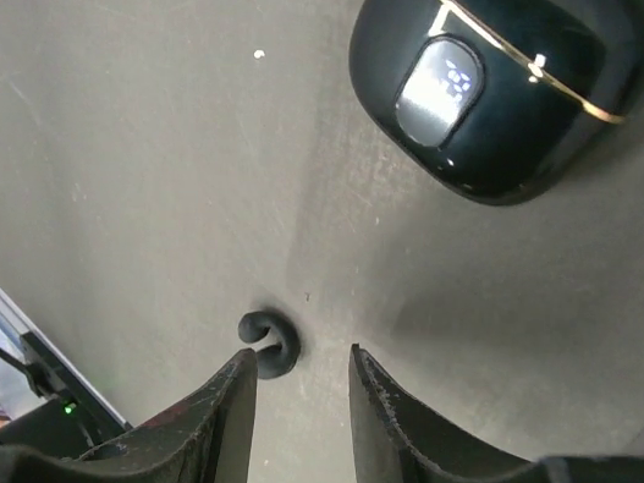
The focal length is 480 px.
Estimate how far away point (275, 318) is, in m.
0.182
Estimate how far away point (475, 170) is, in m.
0.091
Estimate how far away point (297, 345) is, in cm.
18.1
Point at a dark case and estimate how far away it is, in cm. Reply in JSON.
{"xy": [499, 92], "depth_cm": 8.1}
